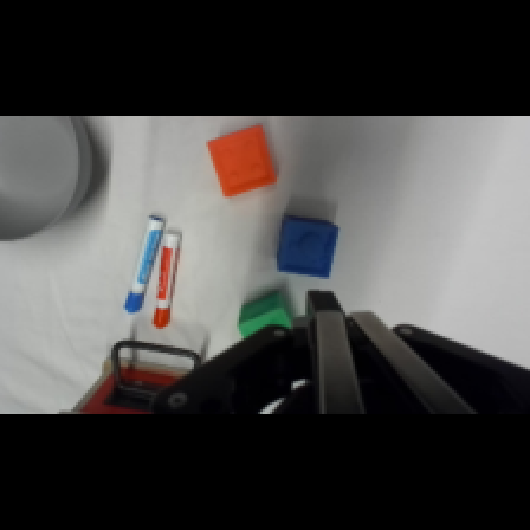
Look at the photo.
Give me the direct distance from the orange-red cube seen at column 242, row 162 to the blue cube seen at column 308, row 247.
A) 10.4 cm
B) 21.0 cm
A)

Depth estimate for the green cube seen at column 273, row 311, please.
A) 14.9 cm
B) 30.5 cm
B)

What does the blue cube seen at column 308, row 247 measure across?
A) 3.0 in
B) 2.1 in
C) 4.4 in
B)

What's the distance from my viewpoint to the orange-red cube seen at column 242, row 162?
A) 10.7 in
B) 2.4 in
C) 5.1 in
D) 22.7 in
A)

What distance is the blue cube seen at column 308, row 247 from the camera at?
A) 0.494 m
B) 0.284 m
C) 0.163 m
B)

